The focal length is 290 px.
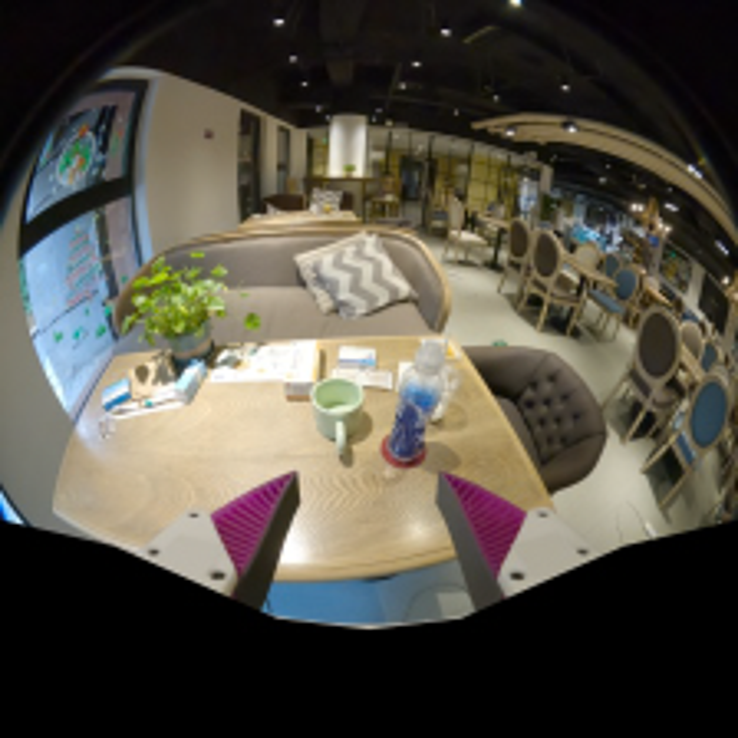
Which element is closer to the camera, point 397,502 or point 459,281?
point 397,502

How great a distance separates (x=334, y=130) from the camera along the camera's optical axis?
3777mm

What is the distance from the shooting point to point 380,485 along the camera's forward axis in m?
0.48

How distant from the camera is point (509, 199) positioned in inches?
217.97

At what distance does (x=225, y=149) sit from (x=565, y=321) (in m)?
4.44

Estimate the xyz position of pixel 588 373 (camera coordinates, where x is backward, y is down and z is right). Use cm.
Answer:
(-203.4, 5.9, 195.3)

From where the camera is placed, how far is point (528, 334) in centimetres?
245.8

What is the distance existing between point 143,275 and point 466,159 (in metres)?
6.72

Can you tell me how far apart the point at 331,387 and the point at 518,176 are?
7529mm

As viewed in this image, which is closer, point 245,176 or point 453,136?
point 245,176

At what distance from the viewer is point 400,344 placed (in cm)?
84.1

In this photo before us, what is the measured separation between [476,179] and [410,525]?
716.6 cm

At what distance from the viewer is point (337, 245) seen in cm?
148.2

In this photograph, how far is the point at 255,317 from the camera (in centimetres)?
73.4

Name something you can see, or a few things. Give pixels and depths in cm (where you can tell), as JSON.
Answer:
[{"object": "blue-labelled water bottle", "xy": [420, 400]}, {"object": "potted plant", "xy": [172, 304], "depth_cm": 56.5}, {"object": "green cup", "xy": [337, 413], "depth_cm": 51.0}, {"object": "counter", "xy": [199, 462], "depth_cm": 47.3}, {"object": "light wooden table", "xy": [232, 462], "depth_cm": 48.7}]

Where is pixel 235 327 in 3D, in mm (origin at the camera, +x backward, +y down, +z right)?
(-1233, -185, -632)

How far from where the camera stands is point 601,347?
244.2 cm

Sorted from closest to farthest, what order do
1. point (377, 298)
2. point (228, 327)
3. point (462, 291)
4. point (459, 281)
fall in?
point (228, 327) → point (377, 298) → point (462, 291) → point (459, 281)
